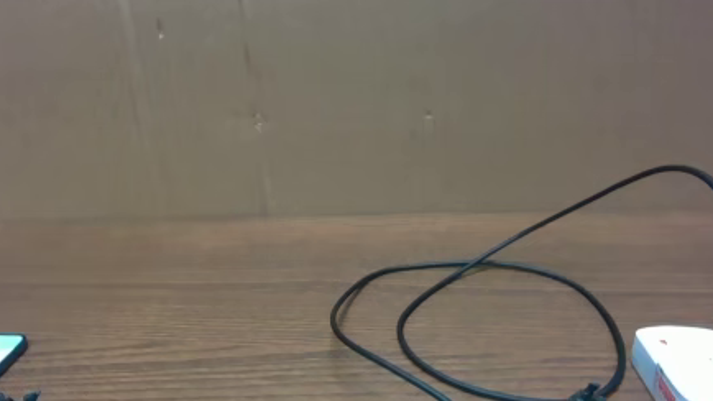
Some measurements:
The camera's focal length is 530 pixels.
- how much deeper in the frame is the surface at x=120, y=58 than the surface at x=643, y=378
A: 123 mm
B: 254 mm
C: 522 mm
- B
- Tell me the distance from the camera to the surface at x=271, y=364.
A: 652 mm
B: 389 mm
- B
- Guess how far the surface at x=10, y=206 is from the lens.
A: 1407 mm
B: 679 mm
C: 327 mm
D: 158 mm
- B
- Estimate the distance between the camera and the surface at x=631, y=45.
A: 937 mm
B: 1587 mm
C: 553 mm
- C
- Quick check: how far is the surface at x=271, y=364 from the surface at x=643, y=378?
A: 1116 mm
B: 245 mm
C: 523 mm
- B
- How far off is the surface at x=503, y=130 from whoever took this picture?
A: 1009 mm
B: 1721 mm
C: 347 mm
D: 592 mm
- D
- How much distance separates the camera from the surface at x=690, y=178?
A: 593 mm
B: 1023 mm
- A
